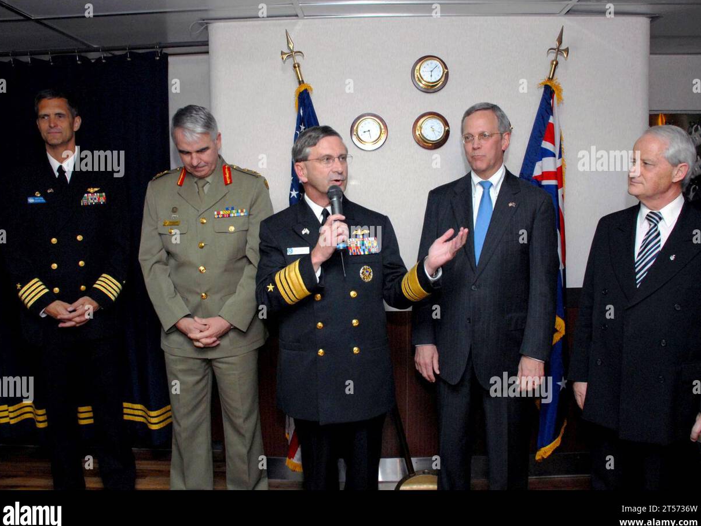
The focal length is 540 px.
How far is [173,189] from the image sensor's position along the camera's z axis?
2608mm

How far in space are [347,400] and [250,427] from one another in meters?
0.76

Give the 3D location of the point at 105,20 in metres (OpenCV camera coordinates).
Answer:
(-1.40, -1.38, 3.06)

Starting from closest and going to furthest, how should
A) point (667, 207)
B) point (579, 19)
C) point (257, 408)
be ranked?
point (667, 207)
point (257, 408)
point (579, 19)

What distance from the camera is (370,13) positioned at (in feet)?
10.0

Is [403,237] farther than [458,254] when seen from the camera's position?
Yes

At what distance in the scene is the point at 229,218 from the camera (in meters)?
2.55

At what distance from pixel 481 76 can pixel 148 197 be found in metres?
2.00

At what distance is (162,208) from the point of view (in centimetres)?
257

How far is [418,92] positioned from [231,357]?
1853 mm

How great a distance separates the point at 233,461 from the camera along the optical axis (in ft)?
8.65

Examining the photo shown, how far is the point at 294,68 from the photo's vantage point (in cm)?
311

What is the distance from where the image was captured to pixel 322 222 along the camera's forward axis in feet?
7.22

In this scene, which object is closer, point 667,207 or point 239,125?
point 667,207

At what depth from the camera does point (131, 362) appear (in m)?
3.47

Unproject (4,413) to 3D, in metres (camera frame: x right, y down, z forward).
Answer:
(-2.28, 0.99, 3.52)

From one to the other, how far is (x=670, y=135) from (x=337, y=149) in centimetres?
128

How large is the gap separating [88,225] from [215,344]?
0.91 metres

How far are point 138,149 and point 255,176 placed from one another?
4.05ft

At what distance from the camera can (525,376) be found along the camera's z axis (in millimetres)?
2136

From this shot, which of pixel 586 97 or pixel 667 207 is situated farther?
pixel 586 97

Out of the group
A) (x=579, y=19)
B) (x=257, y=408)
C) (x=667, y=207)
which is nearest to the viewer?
(x=667, y=207)
